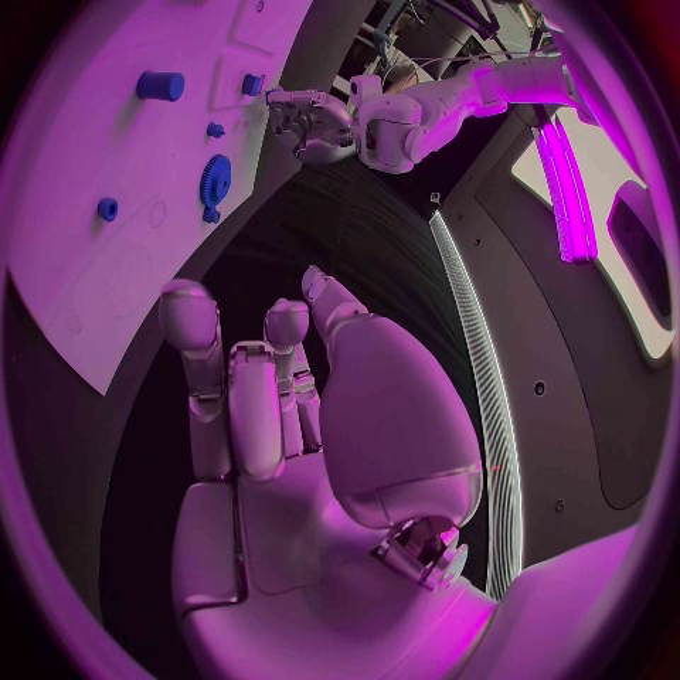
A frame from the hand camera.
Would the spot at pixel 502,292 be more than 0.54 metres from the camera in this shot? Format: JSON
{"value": true}
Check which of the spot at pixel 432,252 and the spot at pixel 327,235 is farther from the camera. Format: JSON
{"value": "spot at pixel 432,252"}
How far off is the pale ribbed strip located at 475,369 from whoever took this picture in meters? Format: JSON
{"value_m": 1.27}
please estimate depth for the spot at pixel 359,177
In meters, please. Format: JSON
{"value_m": 1.98}
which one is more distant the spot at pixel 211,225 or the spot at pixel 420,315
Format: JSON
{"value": "spot at pixel 420,315"}
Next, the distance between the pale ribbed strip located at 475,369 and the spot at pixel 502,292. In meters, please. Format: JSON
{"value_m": 0.59}
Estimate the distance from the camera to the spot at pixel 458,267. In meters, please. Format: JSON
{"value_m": 1.81}
